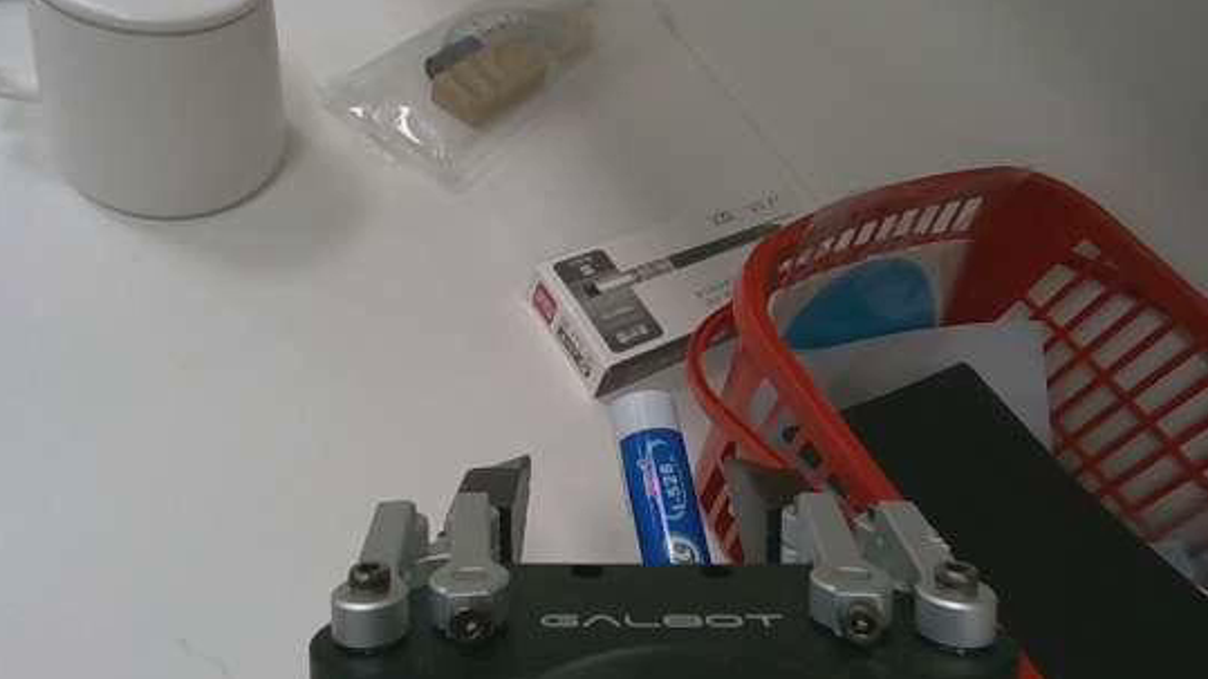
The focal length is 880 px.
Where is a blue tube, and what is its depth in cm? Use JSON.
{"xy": [660, 491], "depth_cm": 19.5}
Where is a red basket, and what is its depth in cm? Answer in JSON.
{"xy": [1137, 393], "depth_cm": 32.6}
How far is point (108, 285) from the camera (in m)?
0.33
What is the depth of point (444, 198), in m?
0.40
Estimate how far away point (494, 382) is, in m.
0.35
